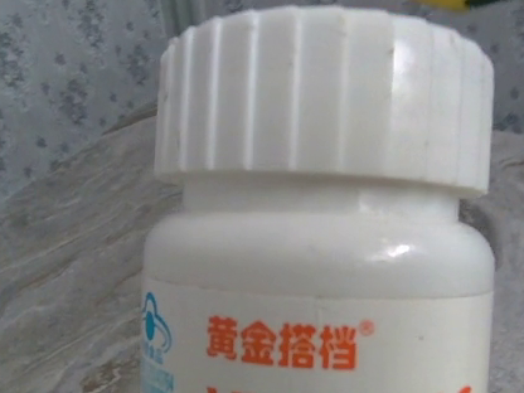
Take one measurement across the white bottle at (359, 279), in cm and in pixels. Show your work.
Physical span ≈ 4.0 cm
Opposite edges: (144, 276), (492, 281)
Apparent span = sqrt((492 - 144)^2 + (281 - 276)^2) = 348 px
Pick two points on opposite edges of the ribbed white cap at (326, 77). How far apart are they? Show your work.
Physical span ≈ 1.5 cm
Opposite edges: (321, 174), (330, 7)
Apparent span = sqrt((330 - 321)^2 + (174 - 7)^2) = 167 px
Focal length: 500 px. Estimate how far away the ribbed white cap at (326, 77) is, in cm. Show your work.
Depth = focal length * physical span / apparent span = 500 * 1.5 / 167 = 4.5 cm
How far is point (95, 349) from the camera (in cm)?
31.1
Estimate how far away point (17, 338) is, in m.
0.32
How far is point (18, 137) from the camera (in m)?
0.47
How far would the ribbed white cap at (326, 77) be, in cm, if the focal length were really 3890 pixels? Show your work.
Depth = focal length * physical span / apparent span = 3890 * 1.5 / 167 = 34.9 cm
